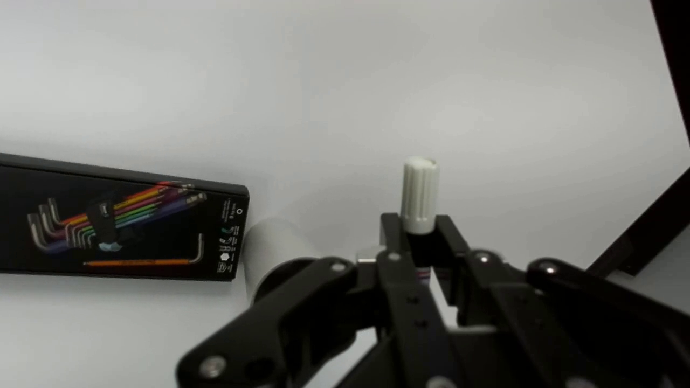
Operator: In photo terms, if a rope tied to the black Wera box seen at (99, 221) is pulled rightwards, does the black Wera box seen at (99, 221) move away from the centre or toward the centre?
Robot: toward the centre
Operator: The black Wera box seen at (99, 221) sits toward which compass direction, west or east, if this photo was taken with the camera level and looking north?
Robot: west
